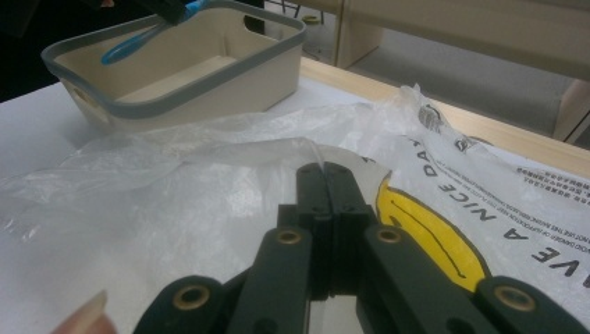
Question: Depth of the bag @ (174, 202) from the viewer?
1. 0.686 meters
2. 0.446 meters
3. 0.289 meters
Answer: 3

Question: Find the depth of the bin @ (230, 80).
1. 0.175 meters
2. 0.322 meters
Answer: 2

Question: What distance separates the bin @ (230, 80) from the bag @ (174, 202)?
1. 0.280 meters
2. 0.139 meters
3. 0.069 meters
Answer: 2

Question: How far do you reckon the toothbrush @ (132, 43) is from the point at (93, 292)?
1. 0.237 meters
2. 0.168 meters
Answer: 1

Question: Say the depth of the toothbrush @ (132, 43).
1. 0.215 meters
2. 0.308 meters
Answer: 2

Question: What's the camera depth reading for the point at (54, 100)?
1. 0.417 meters
2. 0.206 meters
Answer: 1

Question: Distance from camera to the point at (480, 59): does it exceed 4 meters?
1. No
2. Yes
Answer: 1

Question: What depth does the camera see the point at (93, 292) at?
1. 0.231 meters
2. 0.130 meters
3. 0.411 meters
Answer: 1

